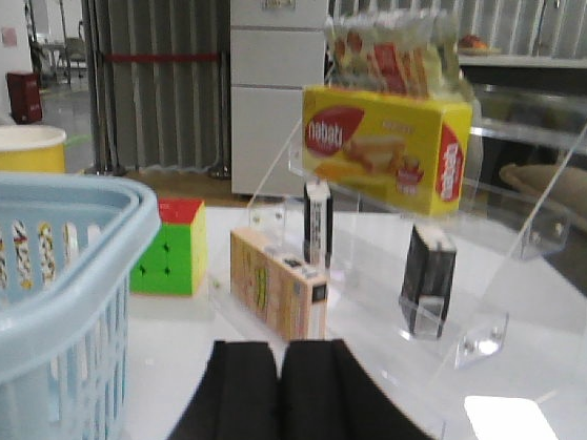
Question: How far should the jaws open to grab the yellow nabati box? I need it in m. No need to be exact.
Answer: About 0.09 m, judging by the image.

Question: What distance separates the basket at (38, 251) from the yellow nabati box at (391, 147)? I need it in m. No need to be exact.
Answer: Just about 0.31 m.

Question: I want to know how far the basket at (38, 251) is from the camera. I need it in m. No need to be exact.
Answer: 0.40 m.

